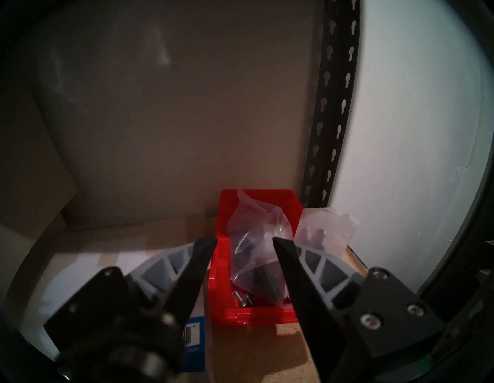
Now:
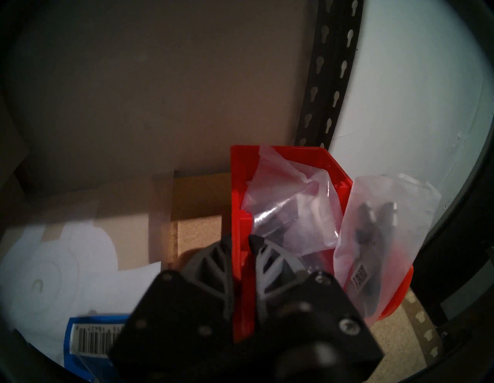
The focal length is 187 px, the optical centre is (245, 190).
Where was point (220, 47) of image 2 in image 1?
[242, 119]
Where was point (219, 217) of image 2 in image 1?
hidden
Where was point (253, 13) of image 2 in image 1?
[267, 92]
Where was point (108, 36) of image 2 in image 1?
[154, 104]
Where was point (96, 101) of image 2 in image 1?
[142, 155]
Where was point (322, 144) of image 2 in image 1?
[324, 190]
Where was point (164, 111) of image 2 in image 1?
[197, 165]
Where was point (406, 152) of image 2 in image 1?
[404, 192]
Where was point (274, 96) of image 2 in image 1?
[283, 154]
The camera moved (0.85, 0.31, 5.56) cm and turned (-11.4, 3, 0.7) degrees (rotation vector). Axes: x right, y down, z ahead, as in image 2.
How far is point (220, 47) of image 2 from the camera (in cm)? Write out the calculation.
In image 1: (242, 119)
Lens distortion: too large to triangulate
Depth by eye ≈ 19.9 cm
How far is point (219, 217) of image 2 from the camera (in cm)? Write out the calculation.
In image 1: hidden, so can't triangulate
Depth by eye ≈ 21.8 cm
